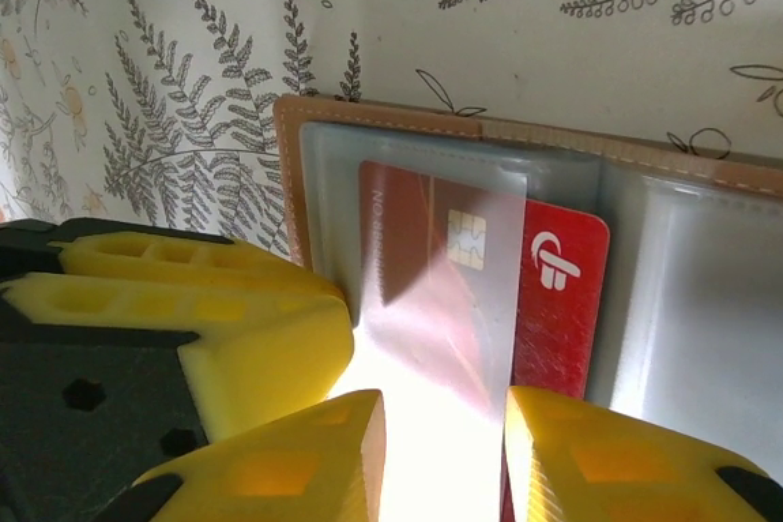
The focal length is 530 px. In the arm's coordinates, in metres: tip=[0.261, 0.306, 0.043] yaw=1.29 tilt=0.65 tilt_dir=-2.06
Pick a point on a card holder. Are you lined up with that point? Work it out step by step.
Card holder: at (763, 173)
Spot straight below the gripper: (494, 368)
Offset right in the image: about 0.040 m
Offset up in the image: about 0.043 m
Image right, in the arm's axes = (cos(yaw), sin(yaw)) = (cos(1.29), sin(1.29)) = (0.277, 0.961)
Image up, in the arm's axes = (-sin(yaw), cos(yaw)) = (-0.961, 0.277)
Move = offset right * image right + offset up * image up = 0.040 * (0.277, 0.961) + 0.043 * (-0.961, 0.277) = (-0.030, 0.050) m
Goal = tip + move = (0.261, 0.306) + (-0.030, 0.050) = (0.231, 0.356) m
Distance to move = sqrt((-0.030)^2 + 0.050^2) = 0.058 m
Lined up (within 0.02 m)? 0.058 >= 0.02, so no
